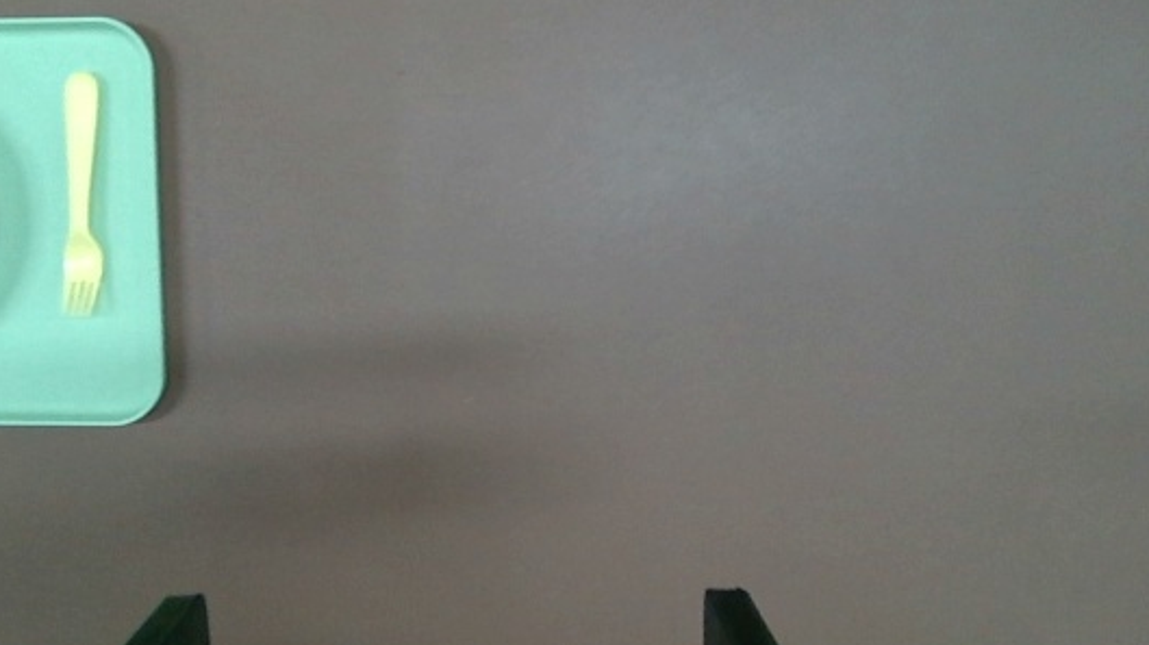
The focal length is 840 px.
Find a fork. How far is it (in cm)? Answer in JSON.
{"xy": [81, 90], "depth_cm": 54.5}
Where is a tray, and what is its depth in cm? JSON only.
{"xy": [9, 361], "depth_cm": 56.2}
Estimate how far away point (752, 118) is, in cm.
53.3
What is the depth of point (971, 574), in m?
0.550
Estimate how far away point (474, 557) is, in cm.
56.3
